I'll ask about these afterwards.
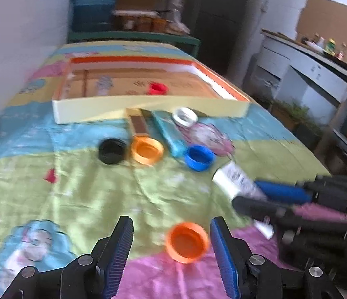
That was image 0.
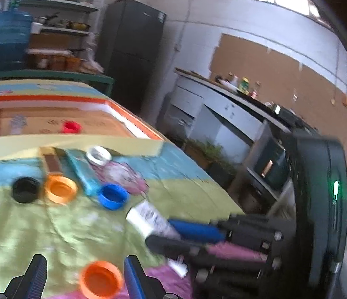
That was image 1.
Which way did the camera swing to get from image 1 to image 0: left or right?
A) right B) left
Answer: B) left
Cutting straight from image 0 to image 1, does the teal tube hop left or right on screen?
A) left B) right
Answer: A) left
